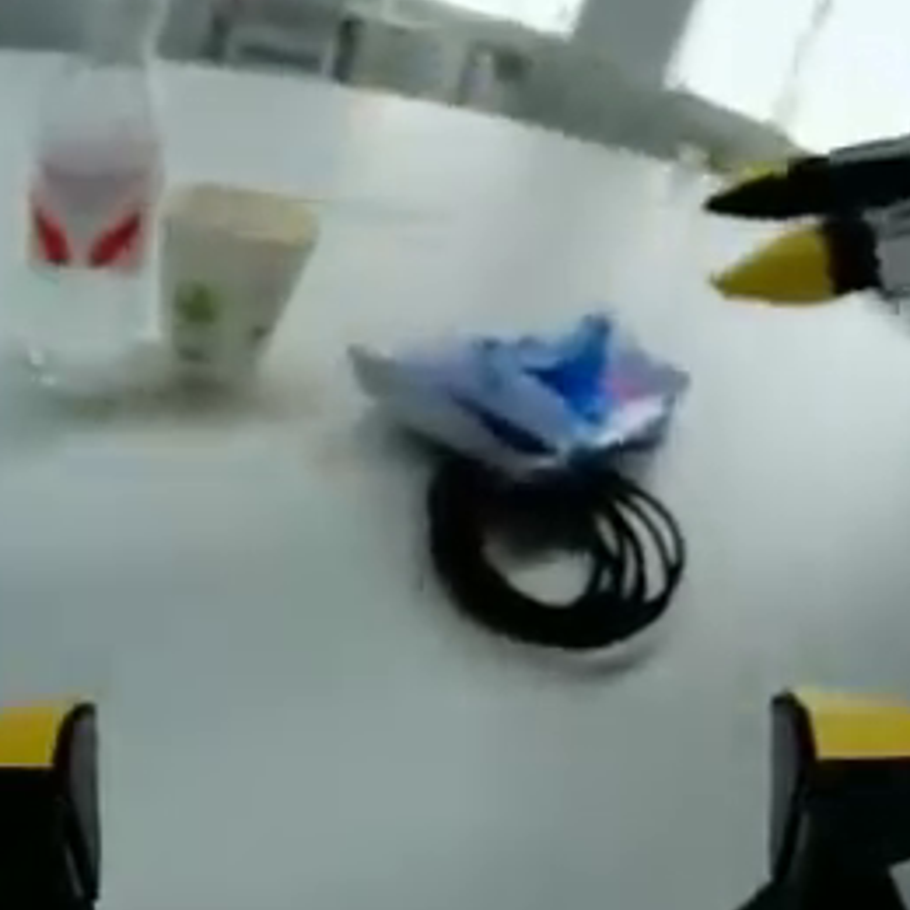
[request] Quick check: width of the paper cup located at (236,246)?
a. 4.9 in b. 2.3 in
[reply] b
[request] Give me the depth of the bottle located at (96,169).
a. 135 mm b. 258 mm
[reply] b
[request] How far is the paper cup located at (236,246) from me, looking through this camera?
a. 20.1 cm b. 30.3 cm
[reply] b
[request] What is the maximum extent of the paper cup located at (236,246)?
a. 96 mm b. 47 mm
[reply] a
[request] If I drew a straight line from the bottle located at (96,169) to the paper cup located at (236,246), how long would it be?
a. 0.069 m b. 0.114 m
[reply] a
